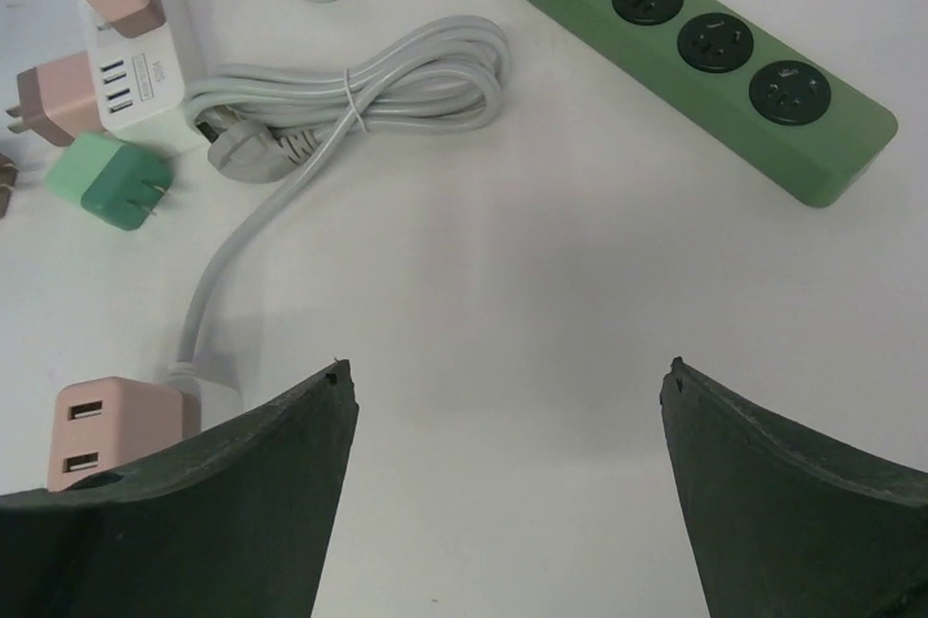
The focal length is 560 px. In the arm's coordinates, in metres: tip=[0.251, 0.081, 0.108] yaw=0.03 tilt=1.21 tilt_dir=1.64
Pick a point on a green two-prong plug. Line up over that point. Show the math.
Green two-prong plug: pixel (110, 177)
Going straight down, the gripper lands at: (534, 420)
Error right in the picture ≈ -0.218 m
Error up in the picture ≈ 0.125 m
Picture right, in the arm's axes = (cos(yaw), sin(yaw)) = (cos(0.03), sin(0.03)) = (1.000, 0.030)
Picture up, in the arm's axes = (-sin(yaw), cos(yaw)) = (-0.030, 1.000)
Move = error right × picture right + error up × picture up = -0.218 × (1.000, 0.030) + 0.125 × (-0.030, 1.000) = (-0.222, 0.118) m
Goal = tip + move = (0.251, 0.081) + (-0.222, 0.118) = (0.029, 0.199) m
Distance to move = √((-0.222)² + 0.118²) = 0.251 m
Already lined up (within 0.02 m)? 0.251 ≥ 0.02, so no
